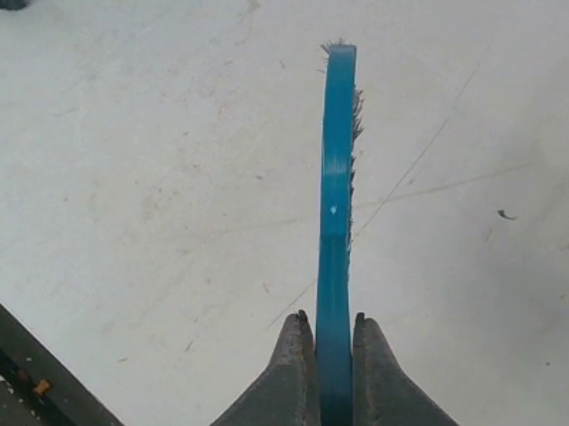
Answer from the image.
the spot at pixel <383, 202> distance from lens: 40 centimeters
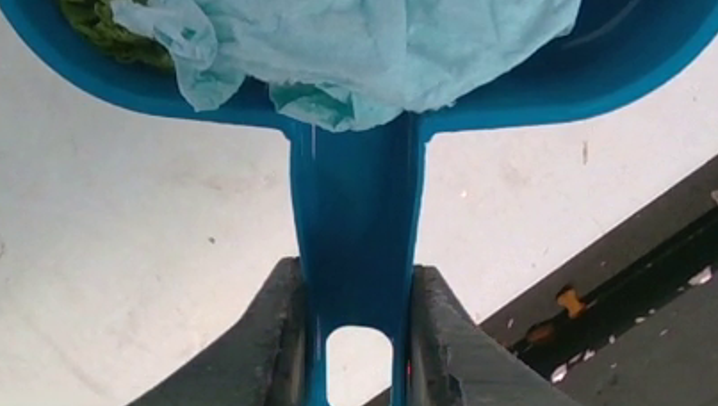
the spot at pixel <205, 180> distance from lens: 23 centimeters
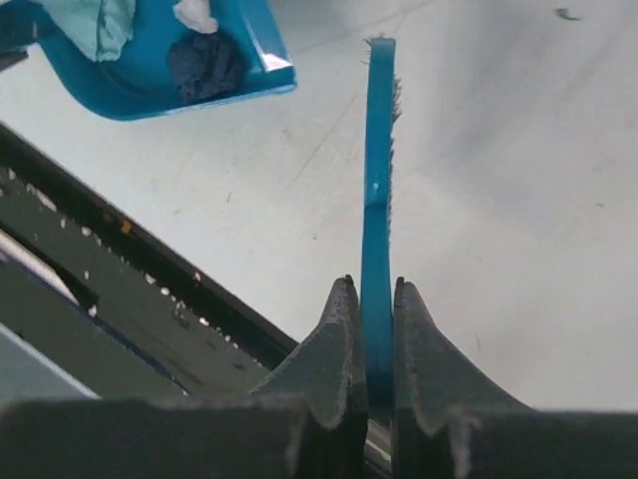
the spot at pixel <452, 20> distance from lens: 27 centimeters
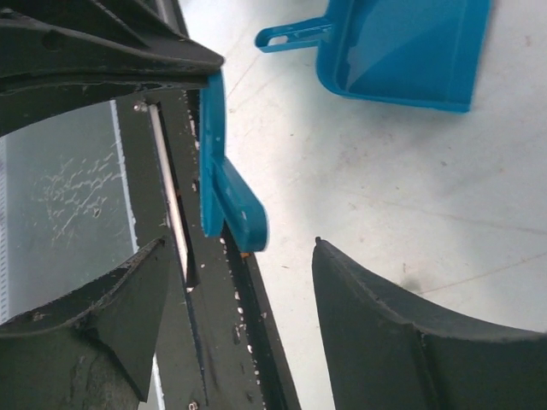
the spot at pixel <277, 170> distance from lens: 33 centimeters
